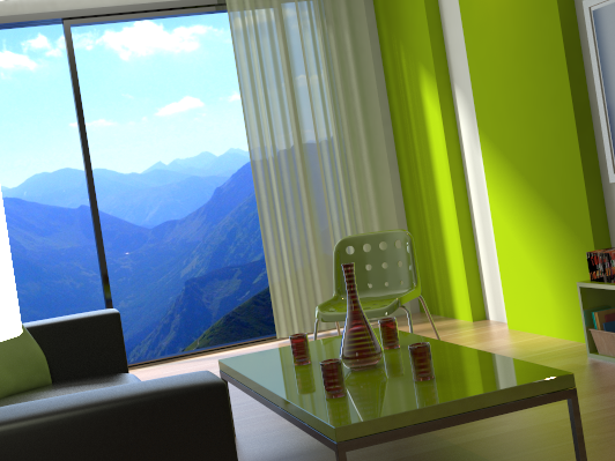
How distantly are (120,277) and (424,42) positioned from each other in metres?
7.35

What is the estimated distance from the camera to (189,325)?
13349mm

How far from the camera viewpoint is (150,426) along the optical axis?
2.45 metres

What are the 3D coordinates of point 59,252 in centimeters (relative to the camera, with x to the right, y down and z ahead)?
(-311, 27, 1296)

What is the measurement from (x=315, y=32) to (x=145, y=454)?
5.28 m

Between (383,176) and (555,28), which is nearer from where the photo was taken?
(555,28)

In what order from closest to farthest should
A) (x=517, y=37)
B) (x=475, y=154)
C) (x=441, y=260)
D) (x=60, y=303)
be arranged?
(x=517, y=37) < (x=475, y=154) < (x=441, y=260) < (x=60, y=303)

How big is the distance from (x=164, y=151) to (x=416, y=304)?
6394 mm

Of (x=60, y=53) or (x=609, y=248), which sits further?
(x=60, y=53)

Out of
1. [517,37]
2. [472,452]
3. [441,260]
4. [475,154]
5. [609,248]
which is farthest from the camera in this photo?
[441,260]

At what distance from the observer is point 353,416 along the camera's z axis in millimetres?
3131

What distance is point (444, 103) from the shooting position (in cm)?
675

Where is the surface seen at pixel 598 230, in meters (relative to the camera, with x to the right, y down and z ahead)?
(1.50, 0.00, 5.26)

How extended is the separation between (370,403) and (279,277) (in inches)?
156

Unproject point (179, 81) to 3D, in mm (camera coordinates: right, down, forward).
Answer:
(-1654, -1934, 13242)

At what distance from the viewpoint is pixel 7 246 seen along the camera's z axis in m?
2.10

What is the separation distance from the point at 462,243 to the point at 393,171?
3.43 ft

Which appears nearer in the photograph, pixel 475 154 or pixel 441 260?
pixel 475 154

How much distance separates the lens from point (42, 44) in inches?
508

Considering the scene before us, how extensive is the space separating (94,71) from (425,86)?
7.18 m

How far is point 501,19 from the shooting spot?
578cm

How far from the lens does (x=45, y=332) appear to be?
4.63 meters

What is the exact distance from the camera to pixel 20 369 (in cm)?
438
